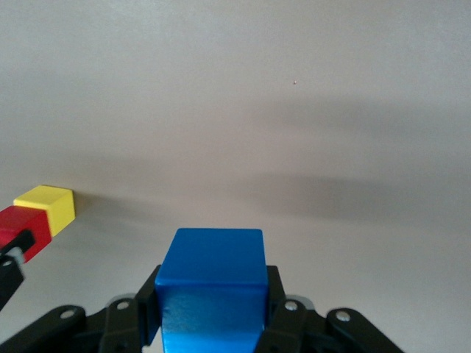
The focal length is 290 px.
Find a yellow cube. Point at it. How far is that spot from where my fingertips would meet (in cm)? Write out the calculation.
Where the fingertips would meet: pixel (218, 281), depth: about 16.4 cm
Yellow cube: pixel (54, 200), depth: about 37.9 cm
Ahead = object depth - fingertip depth = 37.9 - 16.4 = 21.5 cm
Right of the fingertips: about -23.4 cm
Down from the fingertips: about -2.9 cm
Distance = sqrt(ahead^2 + right^2 + down^2) = sqrt(21.5^2 + (-23.4)^2 + (-2.9)^2) = 31.9 cm
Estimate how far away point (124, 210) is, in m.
0.415
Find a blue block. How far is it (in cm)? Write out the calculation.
Position in the image: (211, 281)
Edges: (156, 290), (267, 290)
Apparent size = 267 - 156 = 111 px
Real size: about 4.9 cm
Depth = focal length * real size / apparent size = 290 * 4.9 / 111 = 12.8 cm
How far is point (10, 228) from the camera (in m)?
0.324
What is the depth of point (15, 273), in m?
0.307
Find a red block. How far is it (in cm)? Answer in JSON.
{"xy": [17, 218], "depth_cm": 34.0}
